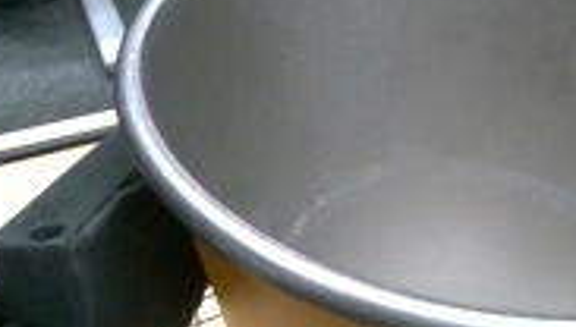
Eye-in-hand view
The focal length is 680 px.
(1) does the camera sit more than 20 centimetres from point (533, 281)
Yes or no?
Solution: no
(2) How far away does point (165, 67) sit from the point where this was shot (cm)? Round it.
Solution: 7
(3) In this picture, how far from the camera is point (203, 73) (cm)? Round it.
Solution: 8
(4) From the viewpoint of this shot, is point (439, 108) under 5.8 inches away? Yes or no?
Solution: yes
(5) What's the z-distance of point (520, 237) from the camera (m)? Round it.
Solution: 0.12
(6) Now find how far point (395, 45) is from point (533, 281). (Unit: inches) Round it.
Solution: 2
